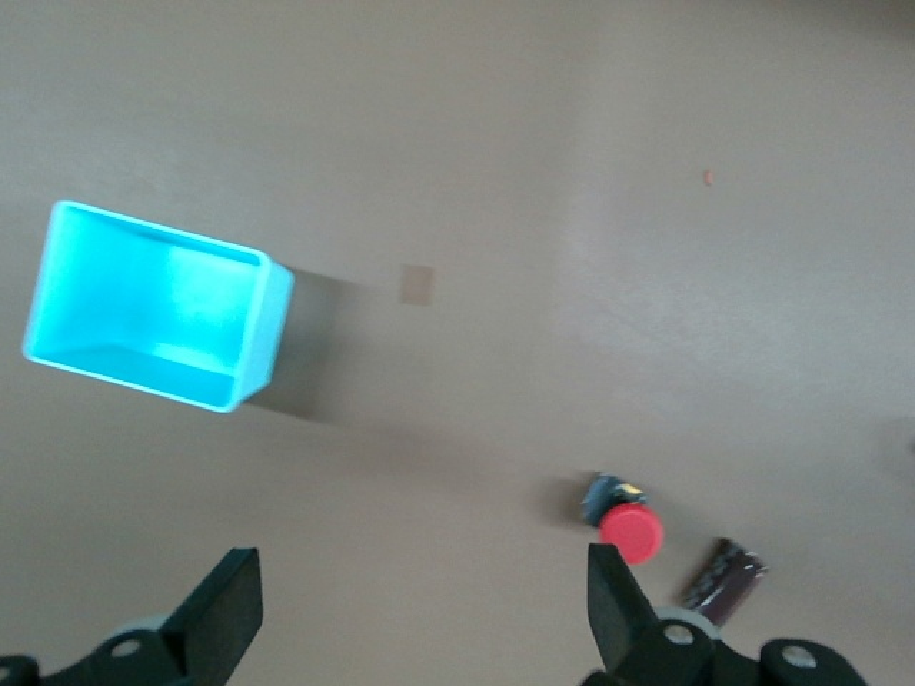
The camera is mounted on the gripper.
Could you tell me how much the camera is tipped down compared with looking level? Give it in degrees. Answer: ~86 degrees
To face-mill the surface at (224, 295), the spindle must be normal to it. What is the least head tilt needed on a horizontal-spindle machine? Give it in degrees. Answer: ~89 degrees
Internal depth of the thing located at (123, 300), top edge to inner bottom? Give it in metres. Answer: ~0.069 m
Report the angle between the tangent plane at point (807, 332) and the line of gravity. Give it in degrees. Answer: ~90 degrees
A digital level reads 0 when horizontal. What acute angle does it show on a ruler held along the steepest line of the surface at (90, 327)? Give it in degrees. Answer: ~84 degrees
